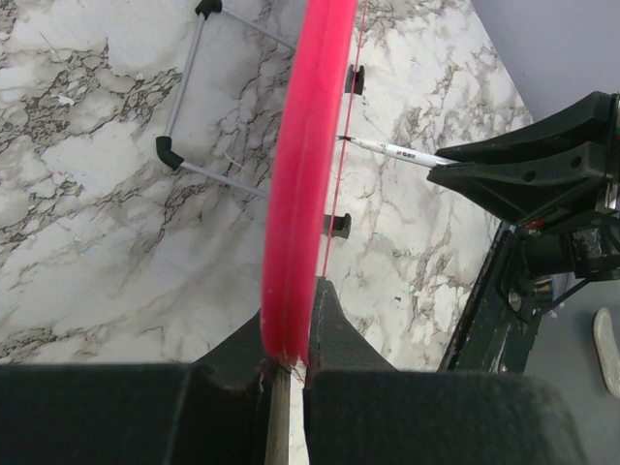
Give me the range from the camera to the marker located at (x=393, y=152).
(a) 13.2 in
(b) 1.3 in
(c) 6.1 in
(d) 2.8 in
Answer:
a
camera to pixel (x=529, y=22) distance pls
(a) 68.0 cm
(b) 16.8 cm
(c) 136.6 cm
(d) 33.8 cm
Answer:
a
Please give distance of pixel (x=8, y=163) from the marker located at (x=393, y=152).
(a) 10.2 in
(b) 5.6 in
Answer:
a
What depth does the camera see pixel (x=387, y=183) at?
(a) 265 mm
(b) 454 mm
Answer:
b
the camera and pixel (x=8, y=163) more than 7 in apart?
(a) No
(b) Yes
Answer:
b
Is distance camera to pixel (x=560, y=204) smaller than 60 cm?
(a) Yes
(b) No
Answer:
a
